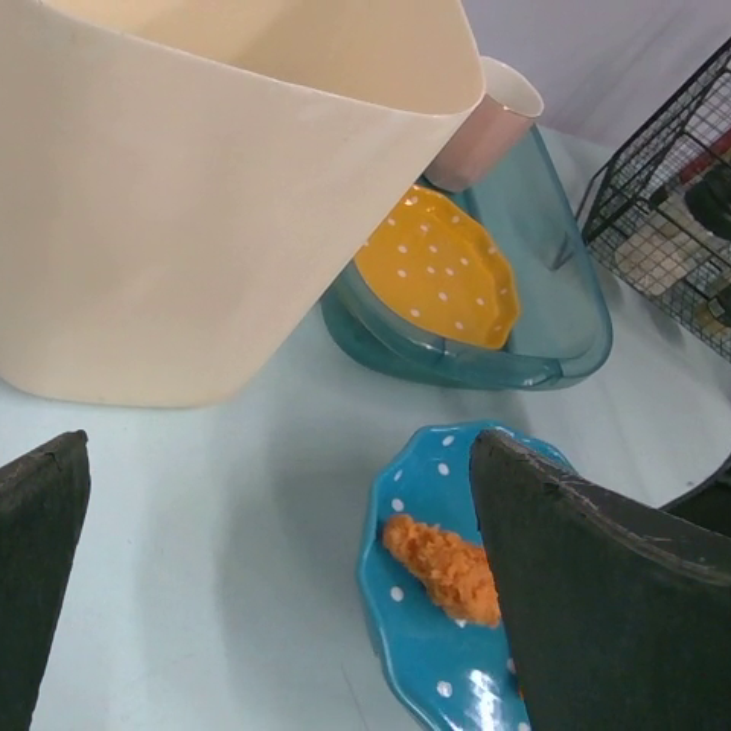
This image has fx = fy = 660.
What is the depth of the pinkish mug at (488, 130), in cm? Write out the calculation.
Actual span: about 12.2 cm
Endpoints: (459, 191), (518, 72)
Span in the image = sqrt((518 - 459)^2 + (191 - 72)^2) = 133 px
Distance = focal length * actual span / span in the image = 660 * 12.2 / 133 = 60.5 cm
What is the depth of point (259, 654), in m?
0.374
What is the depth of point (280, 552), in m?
0.411
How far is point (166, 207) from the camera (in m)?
0.259
